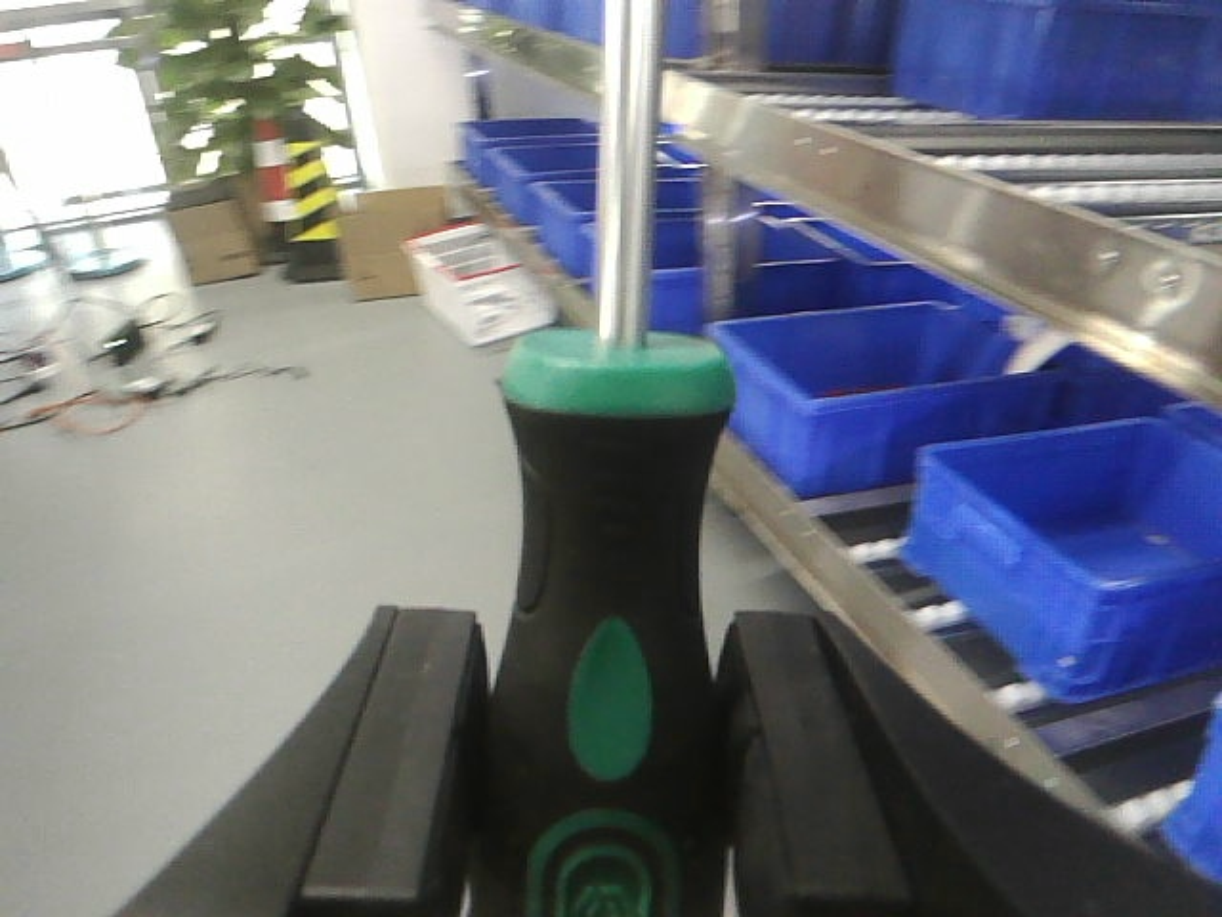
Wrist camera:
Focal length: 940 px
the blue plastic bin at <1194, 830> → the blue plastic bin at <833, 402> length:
65.6 centimetres
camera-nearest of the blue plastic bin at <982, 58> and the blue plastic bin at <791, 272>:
The blue plastic bin at <982, 58>
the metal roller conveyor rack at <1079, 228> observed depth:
73.2 centimetres
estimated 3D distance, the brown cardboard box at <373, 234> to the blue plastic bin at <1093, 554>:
252.4 centimetres
